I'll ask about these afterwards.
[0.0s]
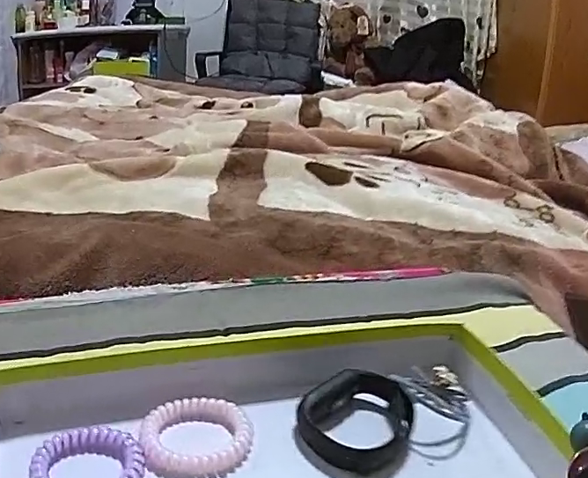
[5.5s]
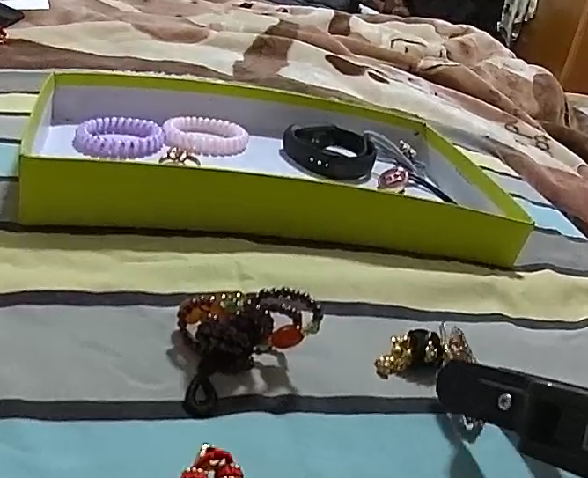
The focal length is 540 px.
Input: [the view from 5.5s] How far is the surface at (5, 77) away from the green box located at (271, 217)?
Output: About 0.300 m apart.
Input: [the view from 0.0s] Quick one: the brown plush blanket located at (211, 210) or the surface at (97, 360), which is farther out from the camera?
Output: The brown plush blanket located at (211, 210) is the more distant one.
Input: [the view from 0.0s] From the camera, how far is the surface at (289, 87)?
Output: 2.295 m.
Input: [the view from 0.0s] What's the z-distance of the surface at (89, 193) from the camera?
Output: About 0.730 m from the camera.
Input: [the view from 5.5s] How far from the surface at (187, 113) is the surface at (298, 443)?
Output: ~0.263 m
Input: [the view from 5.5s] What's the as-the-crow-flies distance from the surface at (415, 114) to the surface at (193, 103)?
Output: Looks like 0.579 m.
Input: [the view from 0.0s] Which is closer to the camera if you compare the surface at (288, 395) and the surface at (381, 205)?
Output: The surface at (288, 395) is closest.
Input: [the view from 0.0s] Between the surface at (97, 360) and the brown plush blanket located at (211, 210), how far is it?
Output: Estimated: 0.485 m.
